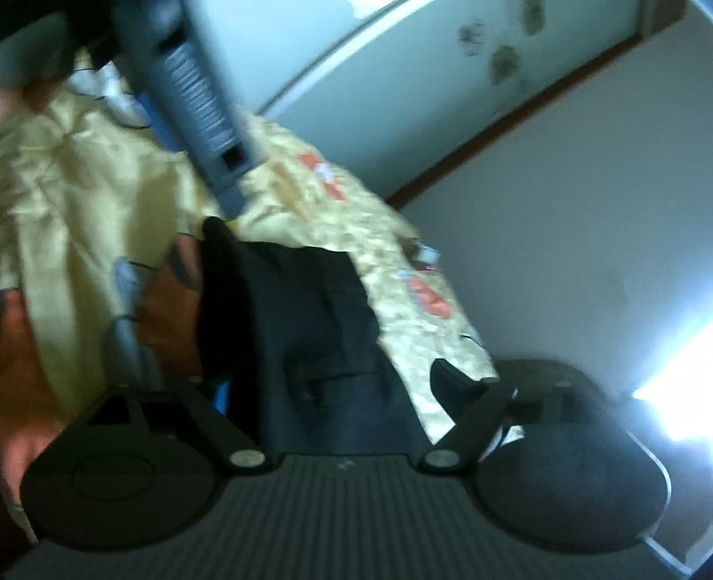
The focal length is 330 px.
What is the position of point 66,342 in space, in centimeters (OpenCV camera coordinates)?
(-10.1, 2.2, 8.7)

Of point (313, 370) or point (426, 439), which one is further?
point (426, 439)

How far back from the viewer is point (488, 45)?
74.6cm

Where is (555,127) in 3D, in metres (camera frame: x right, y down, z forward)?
(0.872, -0.637, 1.065)

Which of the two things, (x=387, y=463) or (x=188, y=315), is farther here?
(x=188, y=315)

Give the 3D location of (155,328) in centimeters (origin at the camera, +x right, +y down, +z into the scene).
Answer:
(-8.3, 2.0, 12.7)

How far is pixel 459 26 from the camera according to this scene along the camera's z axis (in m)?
0.646

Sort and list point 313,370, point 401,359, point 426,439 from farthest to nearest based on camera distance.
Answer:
point 401,359 > point 426,439 > point 313,370

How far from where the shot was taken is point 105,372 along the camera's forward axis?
9.7 cm

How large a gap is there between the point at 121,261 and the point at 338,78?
2.371ft

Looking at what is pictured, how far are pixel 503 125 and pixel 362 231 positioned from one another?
1091 mm

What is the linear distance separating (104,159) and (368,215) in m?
0.430

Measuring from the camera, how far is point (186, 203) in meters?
0.190

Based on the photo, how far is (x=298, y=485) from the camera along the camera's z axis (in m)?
0.048

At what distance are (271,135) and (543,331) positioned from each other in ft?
3.687

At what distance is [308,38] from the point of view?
1.734 feet

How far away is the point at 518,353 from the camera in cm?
108.7

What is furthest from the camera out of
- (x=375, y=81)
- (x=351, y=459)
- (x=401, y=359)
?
(x=375, y=81)

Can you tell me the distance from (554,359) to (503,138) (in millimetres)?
899

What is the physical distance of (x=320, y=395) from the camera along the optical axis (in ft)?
0.526

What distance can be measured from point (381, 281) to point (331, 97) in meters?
0.544

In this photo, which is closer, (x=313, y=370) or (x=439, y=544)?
(x=439, y=544)

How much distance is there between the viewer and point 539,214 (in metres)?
1.098
